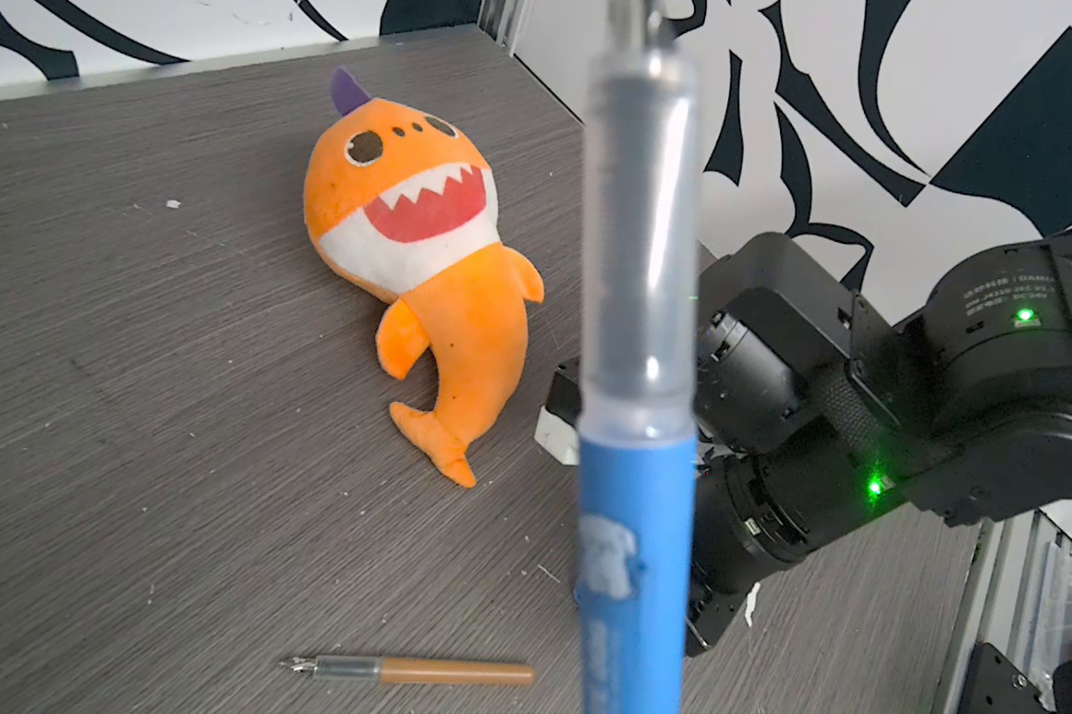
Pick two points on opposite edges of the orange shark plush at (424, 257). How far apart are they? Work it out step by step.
True size ≈ 23.3 cm
Opposite edges: (339, 69), (497, 416)
Size in the image = √((497 − 339)² + (416 − 69)²) = 381 px
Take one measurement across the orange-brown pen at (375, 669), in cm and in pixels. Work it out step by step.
True size ≈ 12.4 cm
Opposite edges: (283, 666), (534, 675)
Size in the image = √((534 − 283)² + (675 − 666)²) = 251 px
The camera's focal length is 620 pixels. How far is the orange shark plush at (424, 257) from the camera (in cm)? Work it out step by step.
Distance = focal length × true size ÷ size in the image = 620 × 23.3 ÷ 381 = 37.9 cm
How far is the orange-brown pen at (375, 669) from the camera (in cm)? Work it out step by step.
Distance = focal length × true size ÷ size in the image = 620 × 12.4 ÷ 251 = 30.6 cm
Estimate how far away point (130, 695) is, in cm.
27.0
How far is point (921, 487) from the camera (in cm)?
21.6
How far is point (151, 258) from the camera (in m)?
0.376
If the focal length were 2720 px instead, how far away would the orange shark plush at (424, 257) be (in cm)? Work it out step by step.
Distance = focal length × true size ÷ size in the image = 2720 × 23.3 ÷ 381 = 166.3 cm
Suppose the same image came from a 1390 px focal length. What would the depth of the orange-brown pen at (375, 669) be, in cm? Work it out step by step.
Distance = focal length × true size ÷ size in the image = 1390 × 12.4 ÷ 251 = 68.7 cm
